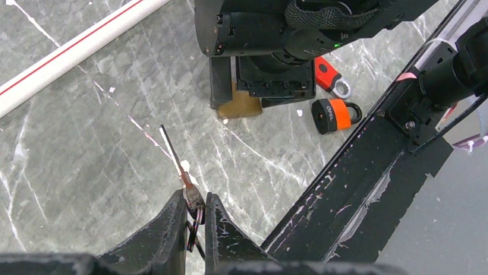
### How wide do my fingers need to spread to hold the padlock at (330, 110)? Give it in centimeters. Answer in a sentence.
I'd put it at 4.2 cm.

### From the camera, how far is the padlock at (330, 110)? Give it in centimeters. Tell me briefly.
Approximately 42.6 cm.

